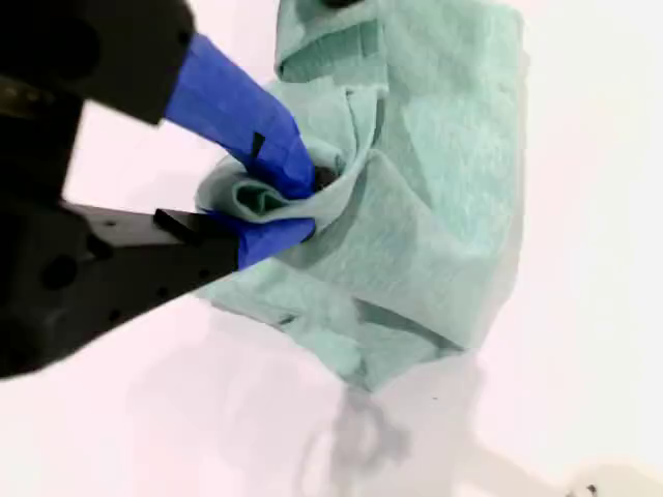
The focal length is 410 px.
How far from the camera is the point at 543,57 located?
139 millimetres

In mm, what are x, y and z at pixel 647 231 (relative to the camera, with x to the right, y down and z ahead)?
(95, -7, 123)

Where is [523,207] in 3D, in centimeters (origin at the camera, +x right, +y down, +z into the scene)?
(6.6, -1.6, 14.2)

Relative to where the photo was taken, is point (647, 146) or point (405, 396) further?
point (405, 396)

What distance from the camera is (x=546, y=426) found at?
0.14m

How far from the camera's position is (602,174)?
5.08 inches

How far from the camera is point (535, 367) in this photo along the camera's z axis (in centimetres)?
14.0

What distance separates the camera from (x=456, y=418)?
0.16 metres

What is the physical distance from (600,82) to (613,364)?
90mm

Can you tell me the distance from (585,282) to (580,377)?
1.23 inches

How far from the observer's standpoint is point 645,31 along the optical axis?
125mm

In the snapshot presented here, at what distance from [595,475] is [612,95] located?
12.2 centimetres

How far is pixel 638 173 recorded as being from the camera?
124 mm

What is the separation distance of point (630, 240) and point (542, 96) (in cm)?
5.5

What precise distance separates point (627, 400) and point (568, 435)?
22mm

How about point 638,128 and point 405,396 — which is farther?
point 405,396

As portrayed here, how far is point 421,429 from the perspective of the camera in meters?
0.17

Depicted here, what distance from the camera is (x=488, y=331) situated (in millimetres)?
149

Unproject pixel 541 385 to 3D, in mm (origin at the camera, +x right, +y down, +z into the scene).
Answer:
(71, 45, 139)

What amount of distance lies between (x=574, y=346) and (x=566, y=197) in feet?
0.16
